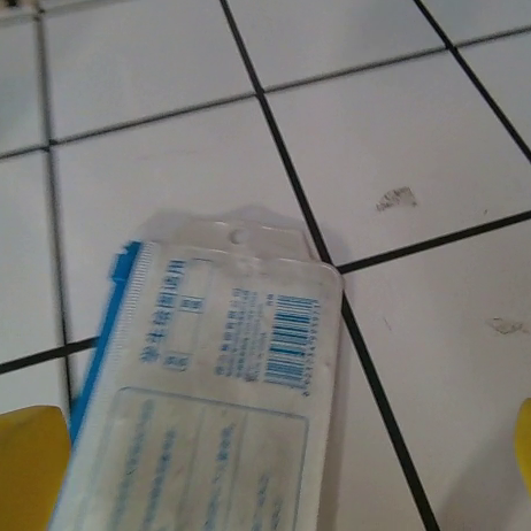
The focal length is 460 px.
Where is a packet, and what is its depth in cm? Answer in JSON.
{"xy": [221, 405], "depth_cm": 15.0}
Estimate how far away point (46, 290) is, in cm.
17.2
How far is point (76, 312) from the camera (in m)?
0.168
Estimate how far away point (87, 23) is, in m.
0.246
